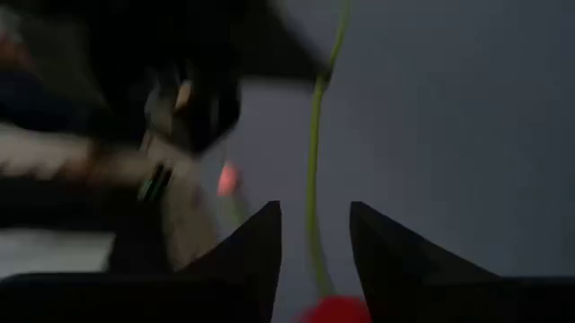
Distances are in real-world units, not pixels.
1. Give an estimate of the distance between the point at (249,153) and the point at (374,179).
The distance is about 27.4 centimeters.
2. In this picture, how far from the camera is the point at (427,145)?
Its depth is about 30.3 centimeters.
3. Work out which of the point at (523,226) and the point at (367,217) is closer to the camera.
The point at (367,217) sits closer.
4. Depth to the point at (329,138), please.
40.7 centimeters or so.
